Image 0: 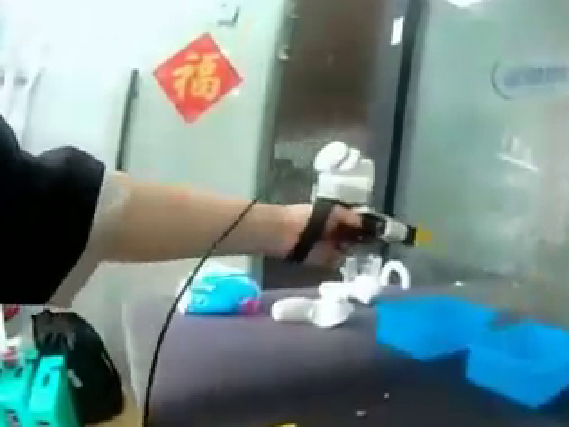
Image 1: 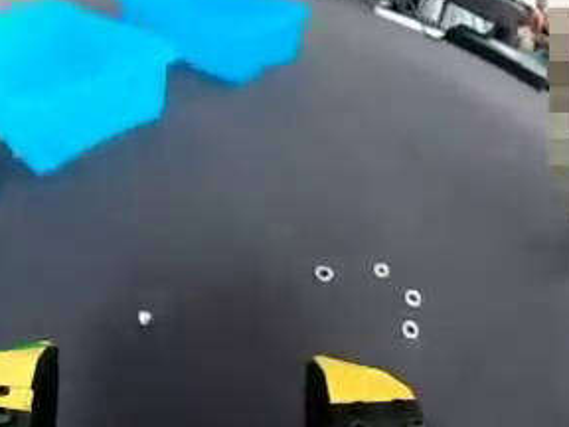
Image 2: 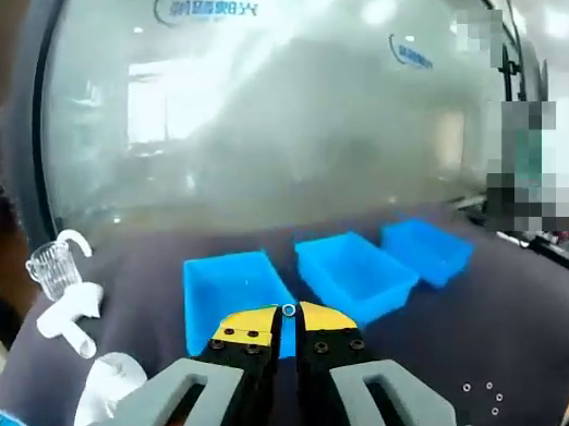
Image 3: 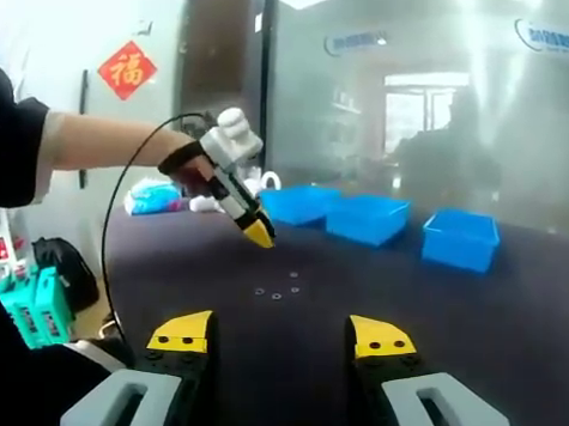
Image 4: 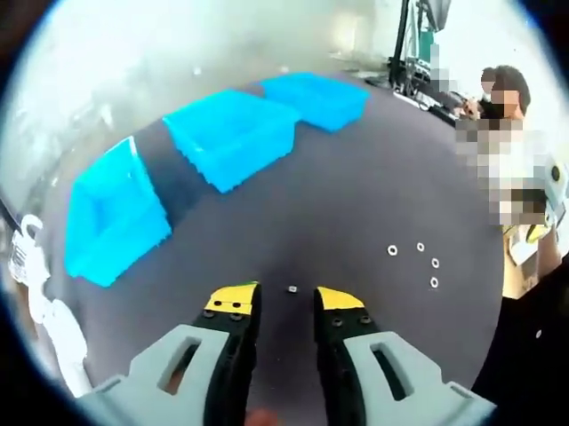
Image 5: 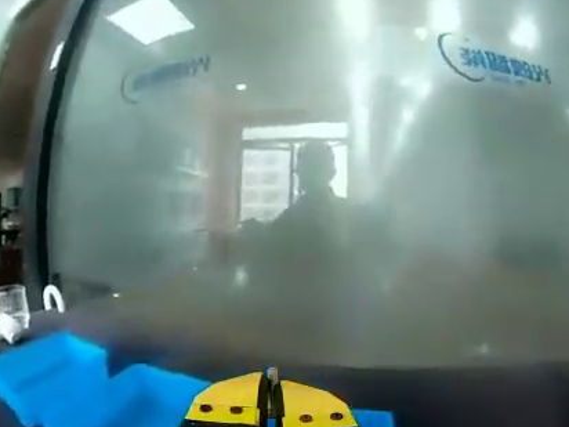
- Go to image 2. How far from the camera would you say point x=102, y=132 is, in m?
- I'd say 0.35 m.
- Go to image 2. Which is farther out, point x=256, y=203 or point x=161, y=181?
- The more distant is point x=256, y=203.
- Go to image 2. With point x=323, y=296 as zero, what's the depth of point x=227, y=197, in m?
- by 0.21 m
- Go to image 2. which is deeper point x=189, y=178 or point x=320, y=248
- Point x=189, y=178 is the more distant one.
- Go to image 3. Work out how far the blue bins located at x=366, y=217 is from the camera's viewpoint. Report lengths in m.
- Roughly 0.39 m.
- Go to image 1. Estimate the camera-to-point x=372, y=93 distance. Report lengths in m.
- About 0.39 m from the camera.
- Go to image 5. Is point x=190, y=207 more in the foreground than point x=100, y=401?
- No.
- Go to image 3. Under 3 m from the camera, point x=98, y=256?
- Yes.
